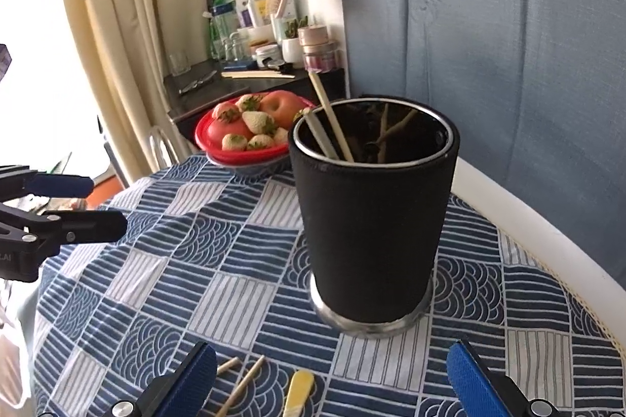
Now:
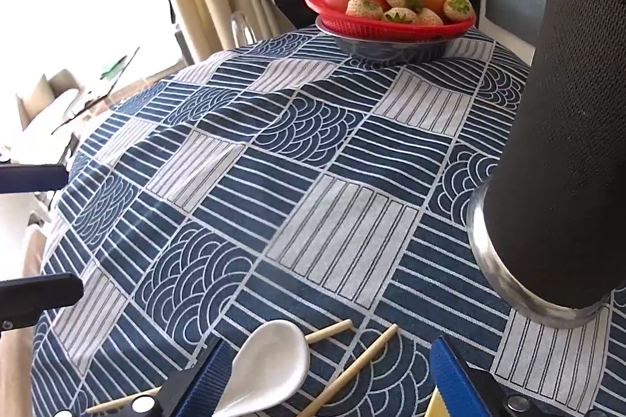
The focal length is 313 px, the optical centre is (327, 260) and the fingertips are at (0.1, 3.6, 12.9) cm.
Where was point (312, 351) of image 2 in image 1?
[219, 378]
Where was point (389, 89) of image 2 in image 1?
[259, 200]
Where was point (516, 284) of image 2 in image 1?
[339, 317]
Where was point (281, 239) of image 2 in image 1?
[195, 318]
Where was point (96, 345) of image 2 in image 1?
[89, 402]
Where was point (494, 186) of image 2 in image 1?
[313, 261]
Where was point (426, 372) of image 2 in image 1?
[286, 380]
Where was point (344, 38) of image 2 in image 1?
[225, 166]
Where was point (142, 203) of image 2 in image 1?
[105, 305]
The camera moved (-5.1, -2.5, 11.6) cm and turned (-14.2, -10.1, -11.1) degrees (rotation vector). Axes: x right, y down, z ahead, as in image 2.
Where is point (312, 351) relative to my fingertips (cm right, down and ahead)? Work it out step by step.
Same point in image 1: (219, 378)
Lens distortion: too large to triangulate
Depth by eye ≈ 15.8 cm
Right of the camera = (x − centre x) × depth ÷ focal length = (312 − 327) × 15.8 ÷ 313 = -0.8 cm
Down from the camera = (y − centre y) × depth ÷ focal length = (351 − 260) × 15.8 ÷ 313 = 4.6 cm
From the fingertips = (right, down, depth) − fingertips = (-0.8, 4.6, 15.8) − (0.1, 3.6, 12.9) = (-0.9, 1.0, 2.9) cm
Would the fingertips close on that exact spot? no
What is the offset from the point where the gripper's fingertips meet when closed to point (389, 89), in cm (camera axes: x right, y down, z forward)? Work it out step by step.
Same point in image 1: (259, 200)
Lens distortion: too large to triangulate
Depth by eye ≈ 25.1 cm
Right of the camera ≈ 5.7 cm
Down from the camera ≈ -15.5 cm
From the fingertips = (right, down, depth) − fingertips = (5.7, -15.5, 25.1) − (0.1, 3.6, 12.9) = (5.6, -19.1, 12.2) cm
Would the fingertips close on that exact spot? no
